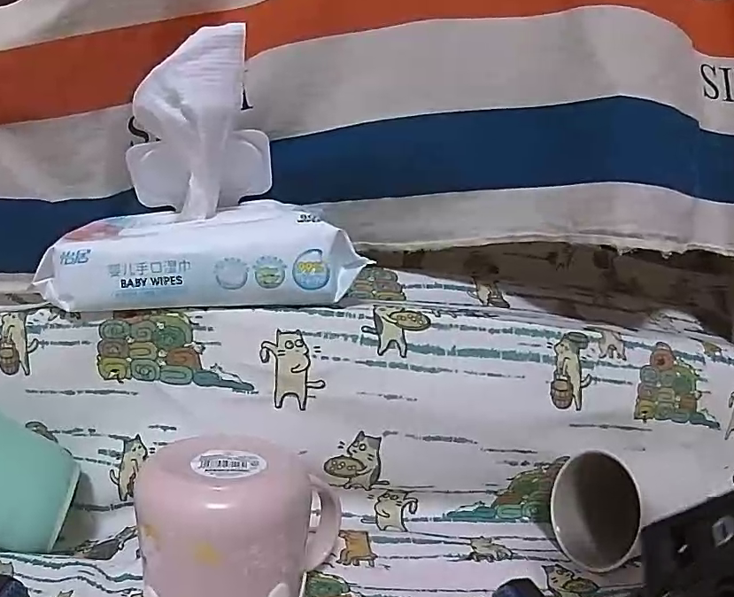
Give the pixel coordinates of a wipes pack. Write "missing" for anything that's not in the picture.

(196, 266)

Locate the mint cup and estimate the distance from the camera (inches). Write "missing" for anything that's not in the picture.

(2, 476), 10.4 inches

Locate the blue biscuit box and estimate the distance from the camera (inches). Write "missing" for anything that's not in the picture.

missing

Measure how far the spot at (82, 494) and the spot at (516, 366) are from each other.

roughly 12.6 inches

